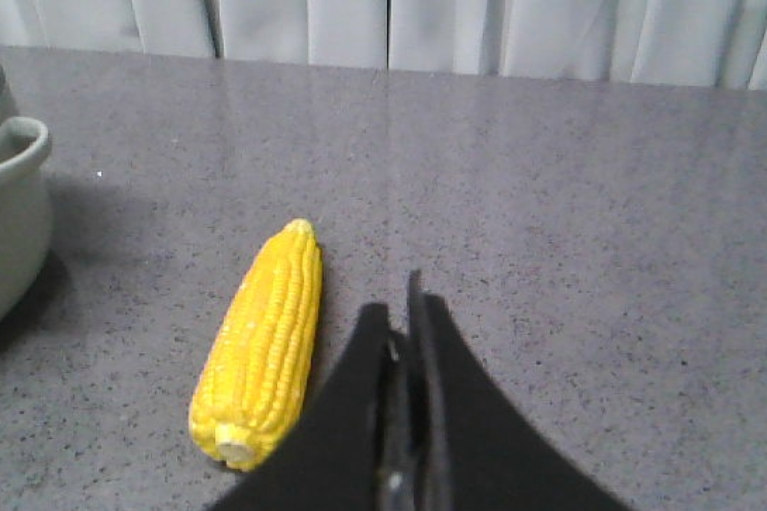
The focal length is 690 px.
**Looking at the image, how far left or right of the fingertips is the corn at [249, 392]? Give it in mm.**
left by 69

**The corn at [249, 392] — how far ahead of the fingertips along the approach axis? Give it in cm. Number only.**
16.5

